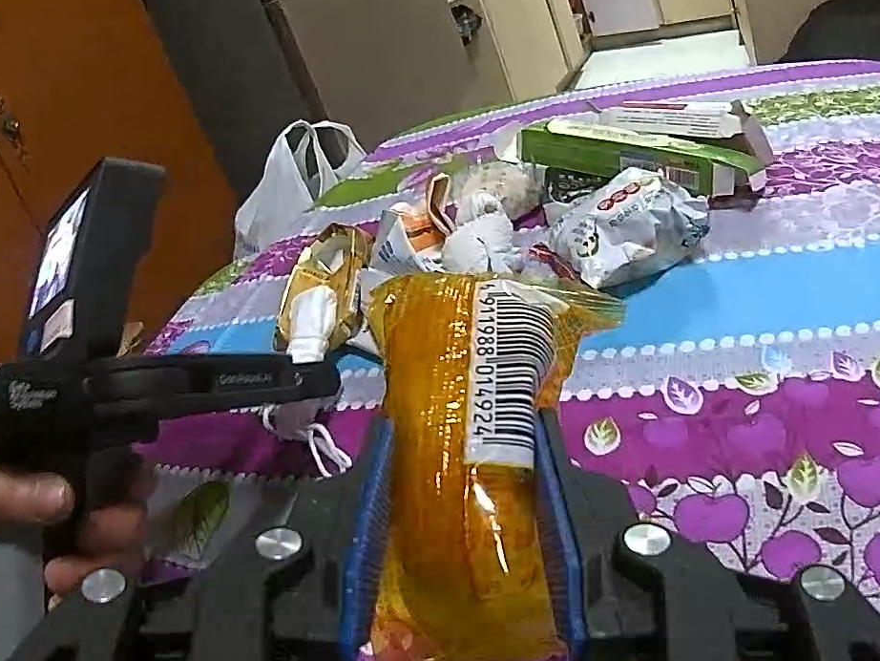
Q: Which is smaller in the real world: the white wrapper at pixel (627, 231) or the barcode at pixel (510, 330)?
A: The barcode.
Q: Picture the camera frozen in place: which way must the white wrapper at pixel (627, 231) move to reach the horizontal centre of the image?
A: Left.
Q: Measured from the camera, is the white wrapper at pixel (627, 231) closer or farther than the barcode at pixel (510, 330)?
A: Farther.
